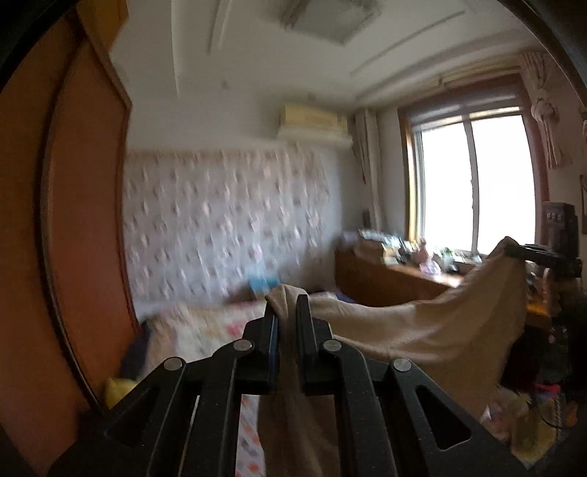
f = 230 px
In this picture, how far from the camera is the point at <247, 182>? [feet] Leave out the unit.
7
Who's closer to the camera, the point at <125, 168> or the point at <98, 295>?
point at <98, 295>
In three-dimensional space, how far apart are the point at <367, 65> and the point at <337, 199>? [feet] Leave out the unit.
5
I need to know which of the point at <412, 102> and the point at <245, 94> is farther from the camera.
point at <245, 94>
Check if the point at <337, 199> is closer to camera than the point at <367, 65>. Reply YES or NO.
NO
